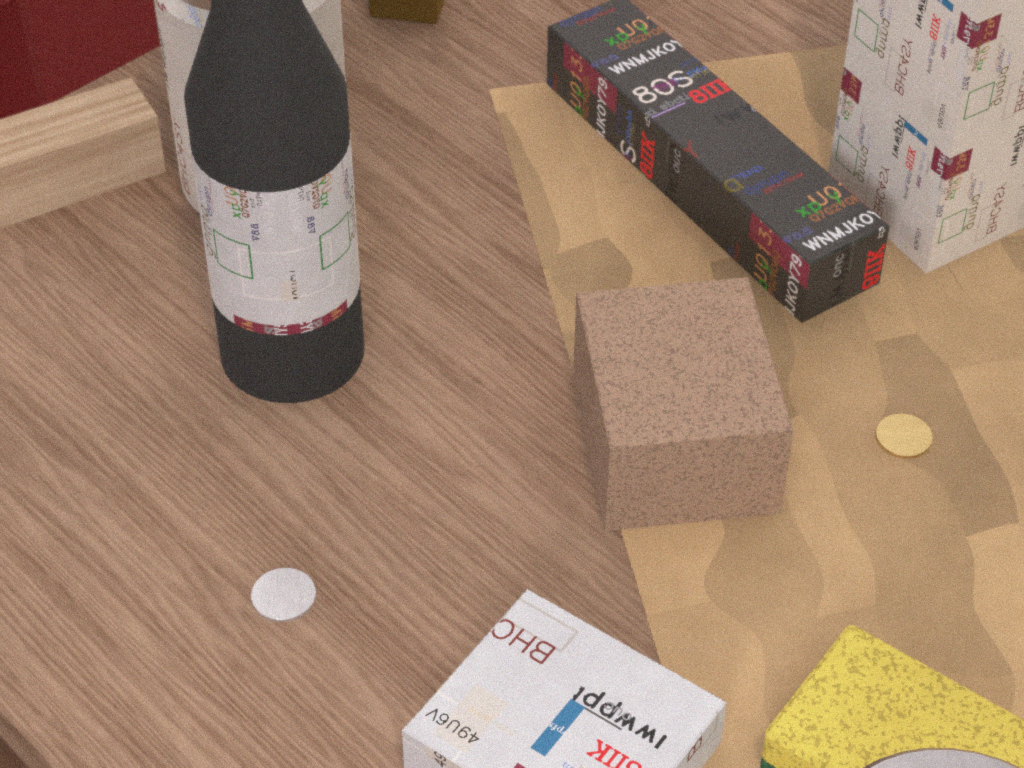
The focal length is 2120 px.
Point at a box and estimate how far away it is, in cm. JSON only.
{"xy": [680, 404], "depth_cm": 79.5}
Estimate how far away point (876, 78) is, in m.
0.89
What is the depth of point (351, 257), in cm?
83.1
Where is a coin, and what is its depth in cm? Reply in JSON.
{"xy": [283, 595], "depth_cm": 79.4}
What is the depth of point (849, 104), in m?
0.91
